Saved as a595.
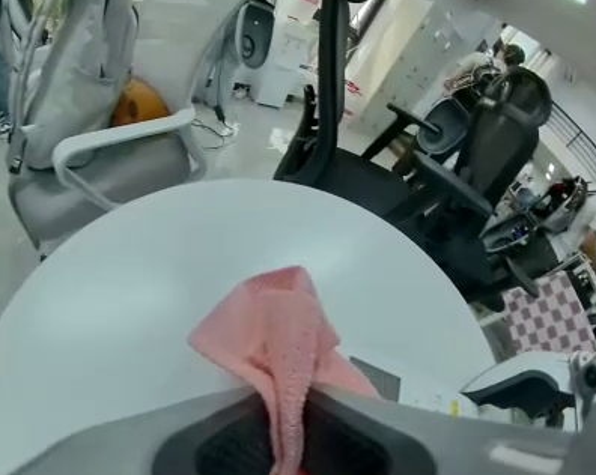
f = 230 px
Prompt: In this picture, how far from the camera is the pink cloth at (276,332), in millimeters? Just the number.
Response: 94

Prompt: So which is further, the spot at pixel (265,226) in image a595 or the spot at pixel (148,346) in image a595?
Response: spot at pixel (265,226) in image a595

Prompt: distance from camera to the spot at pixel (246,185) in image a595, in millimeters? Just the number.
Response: 225

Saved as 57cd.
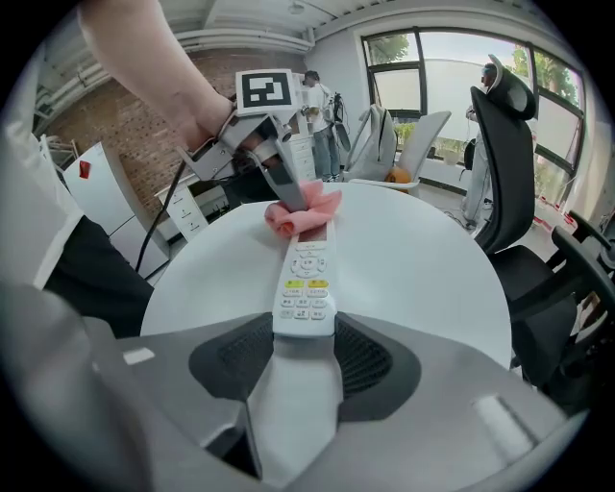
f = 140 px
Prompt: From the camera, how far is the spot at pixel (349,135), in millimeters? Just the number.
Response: 2434

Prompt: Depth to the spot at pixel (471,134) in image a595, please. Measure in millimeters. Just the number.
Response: 863

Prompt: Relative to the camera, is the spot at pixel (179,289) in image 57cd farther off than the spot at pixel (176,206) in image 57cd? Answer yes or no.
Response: No

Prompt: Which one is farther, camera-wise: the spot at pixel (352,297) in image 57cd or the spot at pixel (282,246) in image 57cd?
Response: spot at pixel (282,246) in image 57cd

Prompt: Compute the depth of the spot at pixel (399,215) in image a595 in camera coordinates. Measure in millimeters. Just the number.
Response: 580

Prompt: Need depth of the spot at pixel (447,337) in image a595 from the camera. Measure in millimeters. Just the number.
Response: 217

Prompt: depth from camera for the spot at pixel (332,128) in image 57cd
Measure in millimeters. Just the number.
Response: 1956

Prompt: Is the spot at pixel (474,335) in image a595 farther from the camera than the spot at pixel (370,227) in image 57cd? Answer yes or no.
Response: Yes

